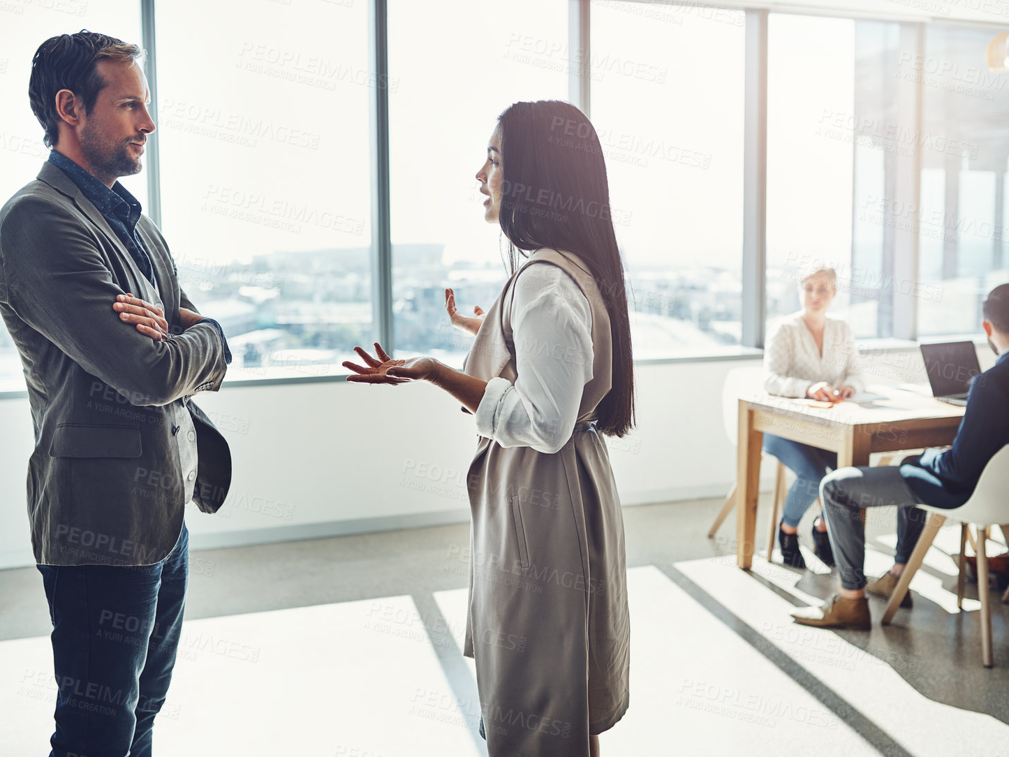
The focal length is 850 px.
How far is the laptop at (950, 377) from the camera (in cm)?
345.5
